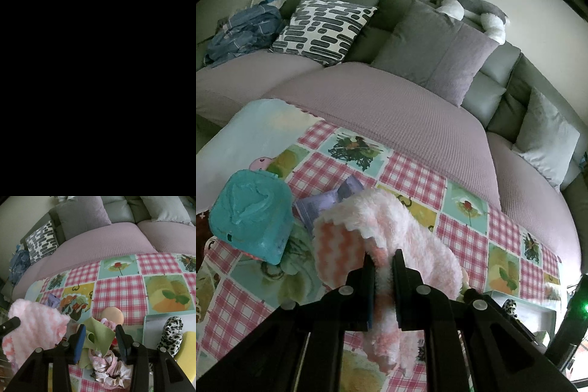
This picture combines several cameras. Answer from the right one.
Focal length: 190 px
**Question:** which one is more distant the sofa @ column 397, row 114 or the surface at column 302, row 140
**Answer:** The sofa @ column 397, row 114.

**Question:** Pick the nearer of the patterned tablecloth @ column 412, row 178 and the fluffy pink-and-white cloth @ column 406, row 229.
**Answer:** The fluffy pink-and-white cloth.

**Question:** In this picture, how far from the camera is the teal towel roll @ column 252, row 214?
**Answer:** About 13.4 centimeters.

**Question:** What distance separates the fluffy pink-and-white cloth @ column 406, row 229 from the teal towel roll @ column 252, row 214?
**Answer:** About 13.8 centimeters.

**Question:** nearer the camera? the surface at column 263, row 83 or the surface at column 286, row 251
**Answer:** The surface at column 286, row 251.

